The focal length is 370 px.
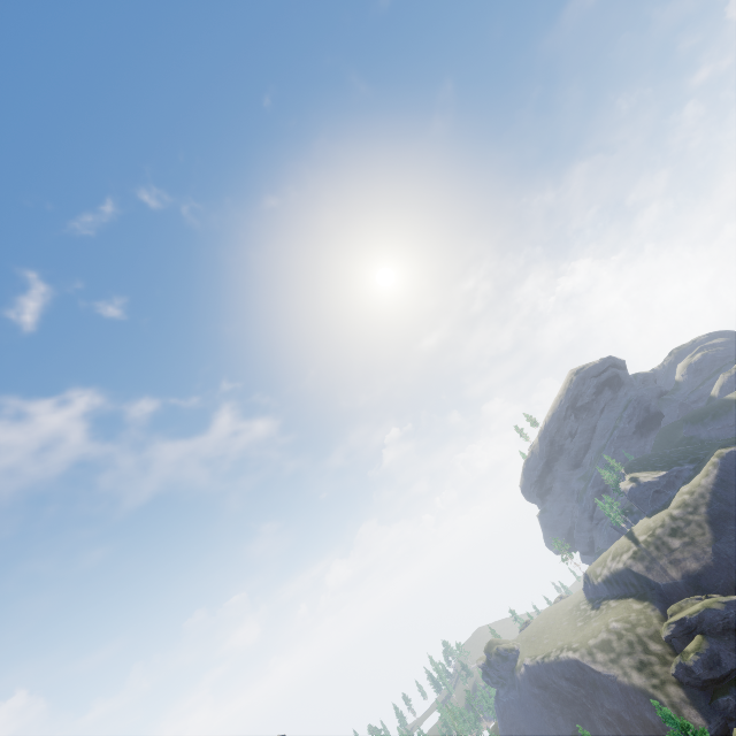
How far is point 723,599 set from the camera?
66000 millimetres

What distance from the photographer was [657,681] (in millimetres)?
65625

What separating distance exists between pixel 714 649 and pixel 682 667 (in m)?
6.03

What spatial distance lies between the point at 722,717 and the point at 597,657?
20.1 m

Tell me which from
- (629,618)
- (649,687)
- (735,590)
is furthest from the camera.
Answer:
(629,618)

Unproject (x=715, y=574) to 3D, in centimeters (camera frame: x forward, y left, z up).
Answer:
(7262, -6865, -4074)

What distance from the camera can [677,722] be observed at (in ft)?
108

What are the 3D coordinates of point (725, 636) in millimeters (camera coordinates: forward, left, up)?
(63000, -61130, -45970)

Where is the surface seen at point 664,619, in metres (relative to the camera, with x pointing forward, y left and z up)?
(74.25, -59.75, -50.70)

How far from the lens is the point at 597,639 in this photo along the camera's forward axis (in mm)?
78188

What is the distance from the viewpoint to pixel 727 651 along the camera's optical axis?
200ft

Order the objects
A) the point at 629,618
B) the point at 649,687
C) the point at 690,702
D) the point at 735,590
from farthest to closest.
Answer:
the point at 629,618 → the point at 735,590 → the point at 649,687 → the point at 690,702

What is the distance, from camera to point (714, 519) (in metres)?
79.6

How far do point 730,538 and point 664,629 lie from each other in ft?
79.8

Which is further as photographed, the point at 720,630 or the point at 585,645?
the point at 585,645

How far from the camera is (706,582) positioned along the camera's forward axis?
73.1 metres

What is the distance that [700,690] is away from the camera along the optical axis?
6125 cm

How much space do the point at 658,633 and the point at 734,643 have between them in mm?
12488

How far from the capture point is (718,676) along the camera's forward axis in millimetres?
59219

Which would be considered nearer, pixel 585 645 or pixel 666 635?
pixel 666 635

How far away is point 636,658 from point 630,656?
985 millimetres

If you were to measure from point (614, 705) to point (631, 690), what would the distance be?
239 inches

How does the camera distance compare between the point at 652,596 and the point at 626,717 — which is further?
the point at 652,596
